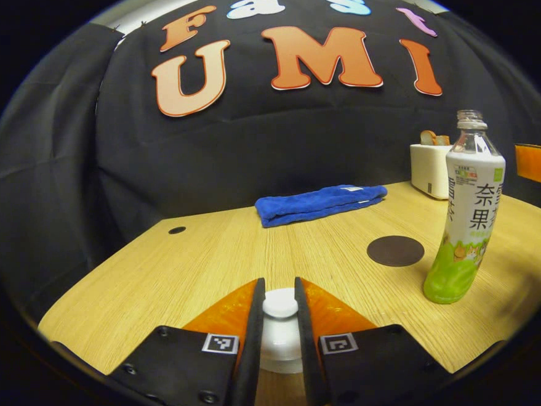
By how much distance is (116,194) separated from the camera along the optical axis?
60.6cm

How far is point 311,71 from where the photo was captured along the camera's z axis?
0.445 metres

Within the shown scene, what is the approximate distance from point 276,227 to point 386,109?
1.765 feet

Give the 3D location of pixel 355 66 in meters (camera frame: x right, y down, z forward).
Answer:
(0.254, -0.475, 0.419)

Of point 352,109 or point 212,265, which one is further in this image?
point 352,109

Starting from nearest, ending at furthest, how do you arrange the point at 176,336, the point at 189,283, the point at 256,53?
the point at 176,336 < the point at 189,283 < the point at 256,53

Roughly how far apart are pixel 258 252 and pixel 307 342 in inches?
11.59

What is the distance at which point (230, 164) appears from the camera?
0.568 m

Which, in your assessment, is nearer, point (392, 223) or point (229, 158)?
point (392, 223)

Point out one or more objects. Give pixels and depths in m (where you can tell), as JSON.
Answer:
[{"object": "bottle", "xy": [466, 215]}, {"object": "bench", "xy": [202, 265], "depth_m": 0.331}, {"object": "toaster", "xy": [429, 170], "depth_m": 0.389}, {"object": "coaster", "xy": [395, 251], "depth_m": 0.262}, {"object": "lid", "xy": [280, 327], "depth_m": 0.093}, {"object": "towel", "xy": [319, 203], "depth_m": 0.484}]

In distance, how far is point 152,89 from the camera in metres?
0.490

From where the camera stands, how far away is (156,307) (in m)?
0.215

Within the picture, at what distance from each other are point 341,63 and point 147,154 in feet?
2.349

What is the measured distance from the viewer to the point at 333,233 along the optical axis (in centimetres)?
38.1

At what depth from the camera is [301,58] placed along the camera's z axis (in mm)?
429

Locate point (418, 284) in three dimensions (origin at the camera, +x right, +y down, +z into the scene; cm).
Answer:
(18.5, 11.9, 17.6)

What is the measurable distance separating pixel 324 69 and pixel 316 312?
2.074 feet

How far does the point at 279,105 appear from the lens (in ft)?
1.615
